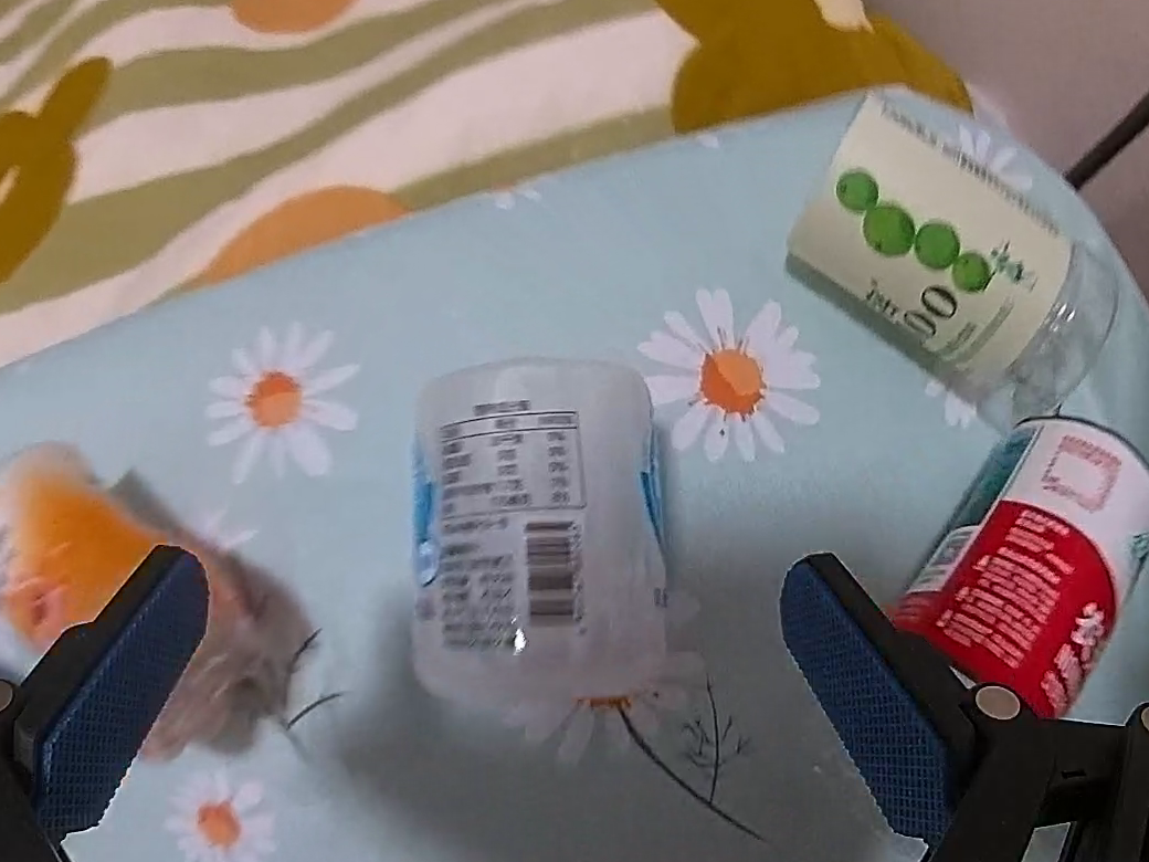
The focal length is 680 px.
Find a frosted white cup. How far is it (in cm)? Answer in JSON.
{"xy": [543, 573], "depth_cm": 13.3}
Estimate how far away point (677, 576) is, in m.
0.187
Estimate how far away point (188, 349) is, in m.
0.224
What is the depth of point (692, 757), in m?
0.165
